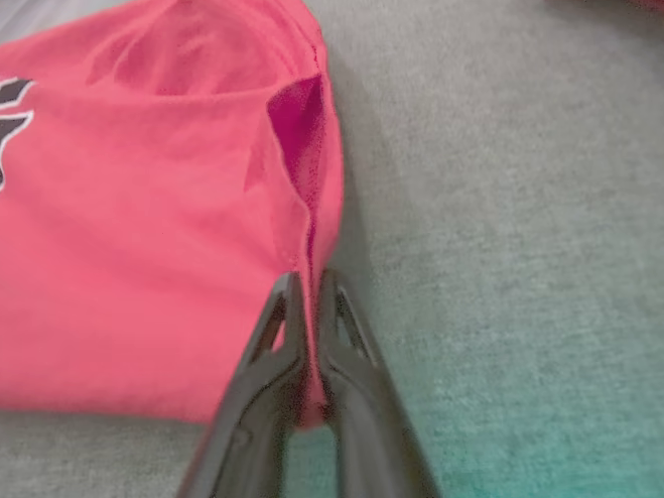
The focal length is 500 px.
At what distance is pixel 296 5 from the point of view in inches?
7.79

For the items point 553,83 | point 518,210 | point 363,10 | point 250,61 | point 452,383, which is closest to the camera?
point 452,383

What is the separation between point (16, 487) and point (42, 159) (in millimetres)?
120

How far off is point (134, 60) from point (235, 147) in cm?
7.9

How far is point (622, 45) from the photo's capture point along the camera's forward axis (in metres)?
0.162

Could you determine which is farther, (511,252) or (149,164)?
(149,164)

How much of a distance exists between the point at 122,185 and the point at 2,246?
0.045 m

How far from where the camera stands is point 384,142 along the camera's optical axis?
157mm

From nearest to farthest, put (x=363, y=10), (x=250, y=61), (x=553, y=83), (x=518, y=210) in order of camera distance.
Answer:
1. (x=518, y=210)
2. (x=553, y=83)
3. (x=250, y=61)
4. (x=363, y=10)

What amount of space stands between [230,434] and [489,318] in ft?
0.222

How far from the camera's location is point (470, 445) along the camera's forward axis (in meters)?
0.098

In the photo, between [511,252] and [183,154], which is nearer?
[511,252]

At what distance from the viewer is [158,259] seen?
13.6cm

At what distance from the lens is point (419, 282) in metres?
0.122

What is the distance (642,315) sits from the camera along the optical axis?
0.347 feet

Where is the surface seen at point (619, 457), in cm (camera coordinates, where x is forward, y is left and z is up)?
(9.1, -5.2, -3.8)

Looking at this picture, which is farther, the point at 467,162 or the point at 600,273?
the point at 467,162

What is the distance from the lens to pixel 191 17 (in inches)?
7.69

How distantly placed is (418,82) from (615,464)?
129mm

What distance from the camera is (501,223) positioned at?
0.418 ft

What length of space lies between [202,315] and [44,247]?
7.0 centimetres

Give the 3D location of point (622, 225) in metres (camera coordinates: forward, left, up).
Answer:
(0.120, -0.068, 0.006)

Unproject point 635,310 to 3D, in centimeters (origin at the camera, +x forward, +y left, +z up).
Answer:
(10.7, -6.3, -1.3)
